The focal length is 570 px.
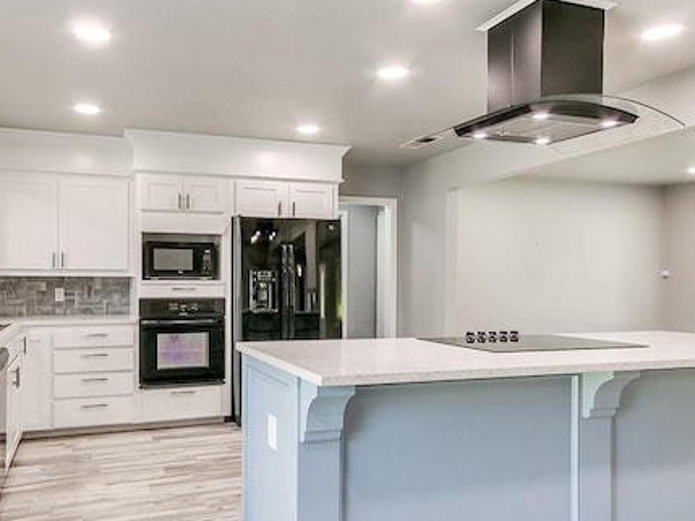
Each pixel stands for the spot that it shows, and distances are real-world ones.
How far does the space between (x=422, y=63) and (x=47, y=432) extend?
3.92 m

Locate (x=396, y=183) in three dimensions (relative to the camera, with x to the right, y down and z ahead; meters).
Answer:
(0.52, -0.85, 6.45)

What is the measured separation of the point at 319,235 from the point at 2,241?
265 cm

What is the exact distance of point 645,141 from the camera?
12.4 ft

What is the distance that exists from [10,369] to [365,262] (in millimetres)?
4801

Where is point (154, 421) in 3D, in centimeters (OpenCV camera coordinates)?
(-162, 135, 462)

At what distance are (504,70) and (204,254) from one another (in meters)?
3.01

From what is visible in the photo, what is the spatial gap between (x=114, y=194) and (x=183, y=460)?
7.77 ft

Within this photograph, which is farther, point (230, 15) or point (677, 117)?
point (677, 117)

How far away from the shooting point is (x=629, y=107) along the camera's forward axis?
2451 mm

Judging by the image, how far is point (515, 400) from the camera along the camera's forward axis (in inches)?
91.9

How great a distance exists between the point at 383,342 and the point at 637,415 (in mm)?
1110

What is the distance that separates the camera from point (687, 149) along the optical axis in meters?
5.66

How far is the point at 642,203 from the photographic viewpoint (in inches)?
318

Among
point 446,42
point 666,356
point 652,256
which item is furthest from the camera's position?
point 652,256

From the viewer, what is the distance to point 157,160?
15.4ft

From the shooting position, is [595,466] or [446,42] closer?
[595,466]

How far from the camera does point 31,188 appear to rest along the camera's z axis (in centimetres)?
454

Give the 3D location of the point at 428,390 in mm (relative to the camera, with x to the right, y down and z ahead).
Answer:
(299, 492, 2175)

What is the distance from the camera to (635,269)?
26.3ft

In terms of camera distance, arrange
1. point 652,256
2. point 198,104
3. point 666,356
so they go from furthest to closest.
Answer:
1. point 652,256
2. point 198,104
3. point 666,356

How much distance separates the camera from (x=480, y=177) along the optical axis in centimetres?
527

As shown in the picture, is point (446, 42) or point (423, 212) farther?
point (423, 212)
